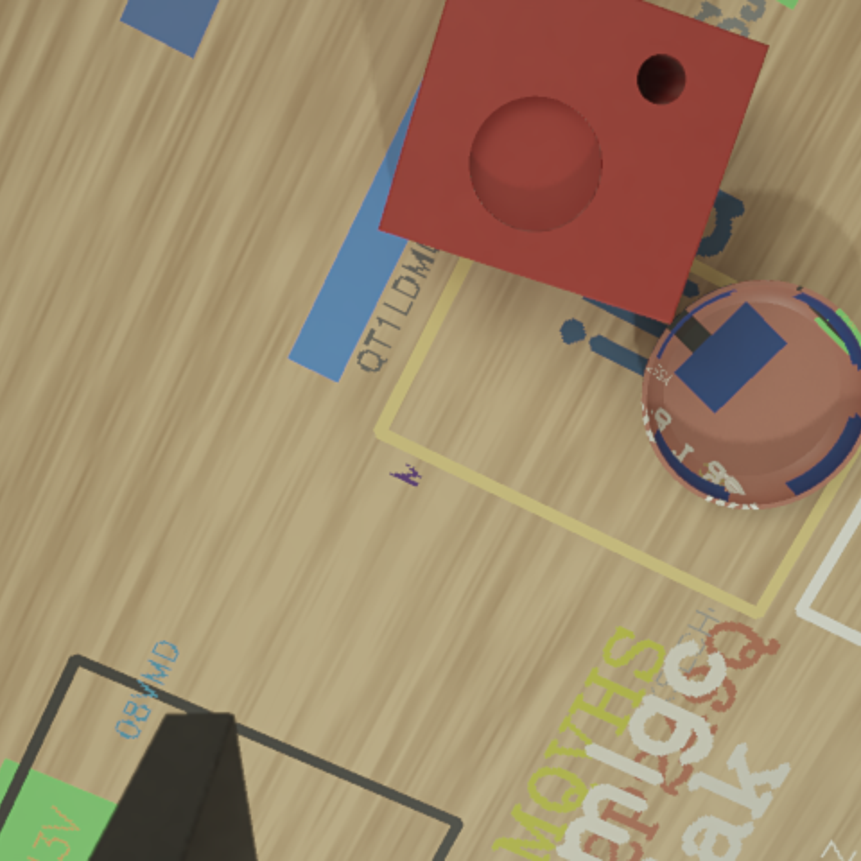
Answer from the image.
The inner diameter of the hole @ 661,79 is 1cm.
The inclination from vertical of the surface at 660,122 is 90 deg.
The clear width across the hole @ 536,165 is 3cm.
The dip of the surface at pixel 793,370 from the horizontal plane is 0 deg.
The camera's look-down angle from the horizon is 75 deg.
